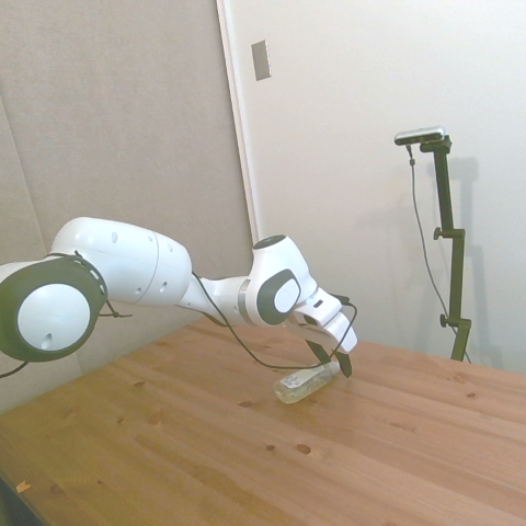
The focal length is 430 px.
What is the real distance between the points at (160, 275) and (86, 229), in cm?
10.8
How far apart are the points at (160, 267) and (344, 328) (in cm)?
39.0
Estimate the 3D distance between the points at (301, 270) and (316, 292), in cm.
5.9
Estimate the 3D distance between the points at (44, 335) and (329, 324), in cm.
50.7
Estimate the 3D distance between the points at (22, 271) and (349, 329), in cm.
56.1
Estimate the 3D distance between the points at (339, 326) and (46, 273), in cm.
52.3
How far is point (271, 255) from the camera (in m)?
0.783
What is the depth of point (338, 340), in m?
0.812
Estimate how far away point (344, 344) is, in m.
0.819
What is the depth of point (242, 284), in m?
0.777
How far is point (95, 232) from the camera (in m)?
0.527
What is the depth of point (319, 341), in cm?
89.1
